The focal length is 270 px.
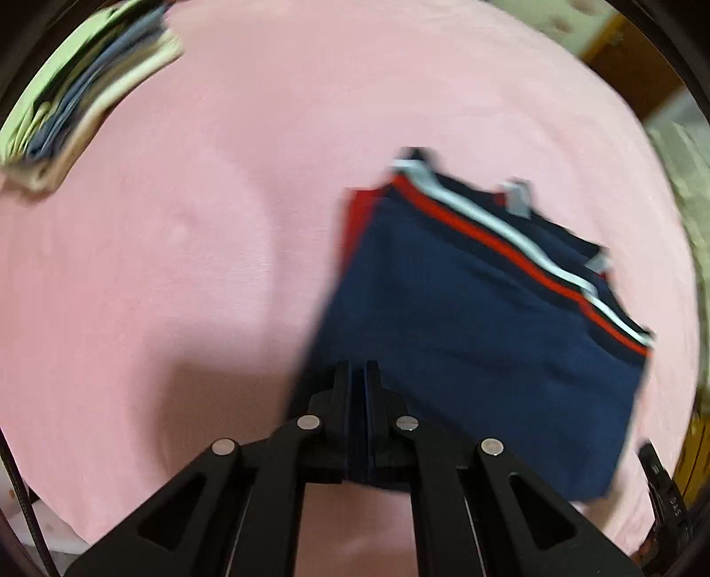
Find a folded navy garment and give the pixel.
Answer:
(465, 319)

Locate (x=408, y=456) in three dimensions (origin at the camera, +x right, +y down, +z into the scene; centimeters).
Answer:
(1.5, 4.2, 6.5)

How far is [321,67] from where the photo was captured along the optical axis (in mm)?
181

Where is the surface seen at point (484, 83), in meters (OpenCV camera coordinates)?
(0.149, -0.249, 0.212)

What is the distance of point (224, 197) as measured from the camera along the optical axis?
0.146 m

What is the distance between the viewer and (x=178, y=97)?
161 mm

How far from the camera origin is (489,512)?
1.83 inches

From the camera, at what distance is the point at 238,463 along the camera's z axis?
2.31 inches

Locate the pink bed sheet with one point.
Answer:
(199, 222)

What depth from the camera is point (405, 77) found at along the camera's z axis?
0.191 meters

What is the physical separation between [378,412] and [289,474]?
1.36 inches

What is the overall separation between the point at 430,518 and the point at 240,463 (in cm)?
5.0

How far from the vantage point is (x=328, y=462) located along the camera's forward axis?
0.063 m

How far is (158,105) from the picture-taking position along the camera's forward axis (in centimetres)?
15.9
